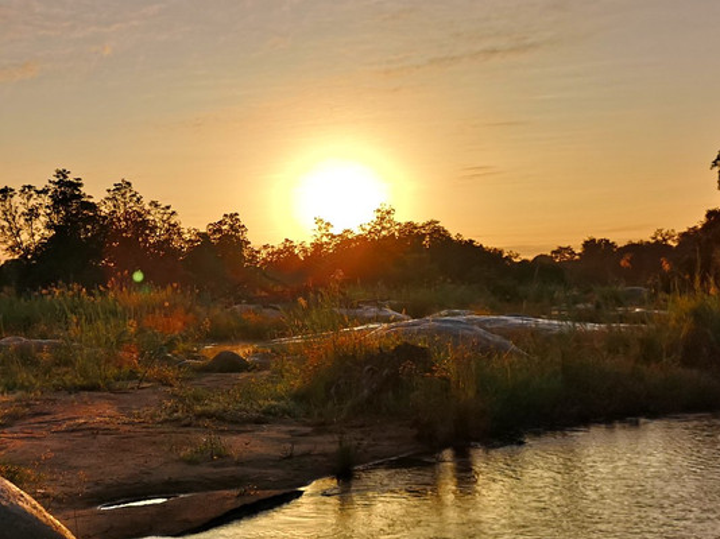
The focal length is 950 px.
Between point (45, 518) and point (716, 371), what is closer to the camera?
point (45, 518)

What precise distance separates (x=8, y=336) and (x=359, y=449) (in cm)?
1055

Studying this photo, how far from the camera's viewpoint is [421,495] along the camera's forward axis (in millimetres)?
7101

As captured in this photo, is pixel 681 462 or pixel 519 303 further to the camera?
pixel 519 303

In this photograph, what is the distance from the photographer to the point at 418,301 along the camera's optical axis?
29887mm

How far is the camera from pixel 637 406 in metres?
11.1

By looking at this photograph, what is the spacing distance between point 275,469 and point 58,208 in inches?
1716

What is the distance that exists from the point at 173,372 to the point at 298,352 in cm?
189

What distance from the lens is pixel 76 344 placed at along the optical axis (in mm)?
14166

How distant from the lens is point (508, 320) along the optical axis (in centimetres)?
1575

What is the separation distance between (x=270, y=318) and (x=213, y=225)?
38.9m

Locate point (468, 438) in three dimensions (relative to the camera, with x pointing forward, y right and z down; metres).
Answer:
(9.33, 1.01, 1.61)

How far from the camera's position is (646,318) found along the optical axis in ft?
47.9

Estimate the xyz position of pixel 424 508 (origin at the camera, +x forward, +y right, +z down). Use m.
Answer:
(6.66, 0.42, 1.64)

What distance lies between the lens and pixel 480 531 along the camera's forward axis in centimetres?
604

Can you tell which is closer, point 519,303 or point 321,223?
point 519,303

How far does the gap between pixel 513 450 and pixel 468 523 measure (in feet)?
9.21

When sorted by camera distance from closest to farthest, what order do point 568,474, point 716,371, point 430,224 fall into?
point 568,474 → point 716,371 → point 430,224

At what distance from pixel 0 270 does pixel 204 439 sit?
1417 inches

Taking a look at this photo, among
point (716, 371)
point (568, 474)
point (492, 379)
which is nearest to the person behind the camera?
point (568, 474)

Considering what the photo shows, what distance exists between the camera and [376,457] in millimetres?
8461

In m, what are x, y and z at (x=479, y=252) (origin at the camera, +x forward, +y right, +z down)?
(51.30, 6.15, -0.89)

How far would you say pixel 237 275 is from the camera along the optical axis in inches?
2033
